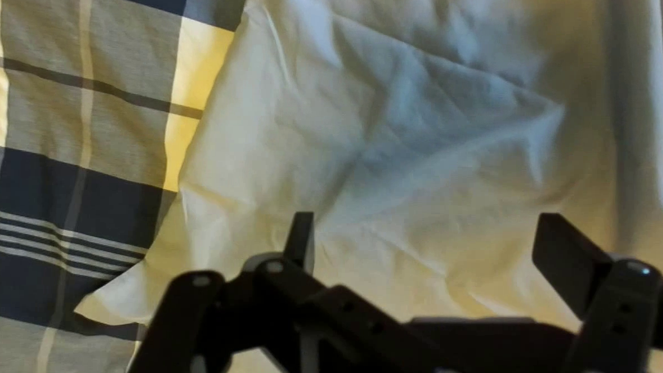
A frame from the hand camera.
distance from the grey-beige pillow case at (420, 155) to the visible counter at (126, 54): 269 millimetres.
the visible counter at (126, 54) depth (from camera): 361 millimetres.
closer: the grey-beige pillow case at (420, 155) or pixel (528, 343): Pixel (528, 343).
